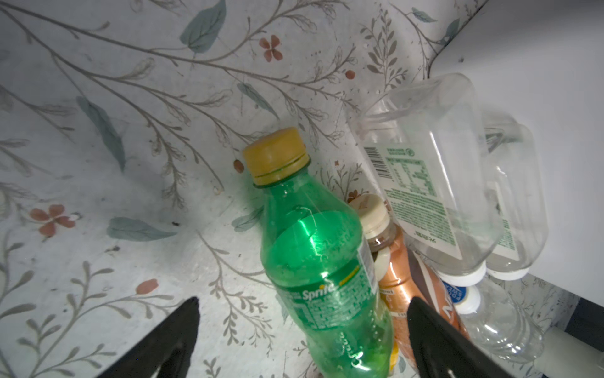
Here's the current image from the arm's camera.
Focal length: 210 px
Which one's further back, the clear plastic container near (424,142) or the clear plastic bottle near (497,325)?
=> the clear plastic bottle
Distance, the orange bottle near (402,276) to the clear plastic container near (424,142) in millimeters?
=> 90 mm
